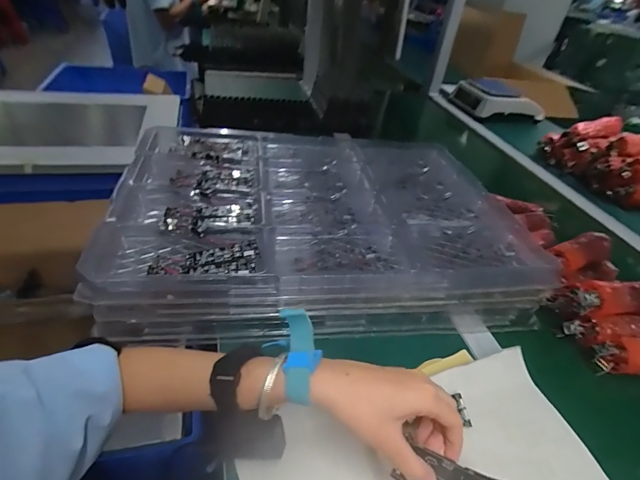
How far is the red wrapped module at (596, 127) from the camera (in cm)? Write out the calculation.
Edges: (569, 129), (623, 126)
Actual span ≈ 12.8 cm
Span in pixels = sqrt((623 - 569)^2 + (129 - 126)^2) = 54 px
Focal length ≈ 370 px
Depth = focal length * actual span / span in pixels = 370 * 12.8 / 54 = 87.7 cm
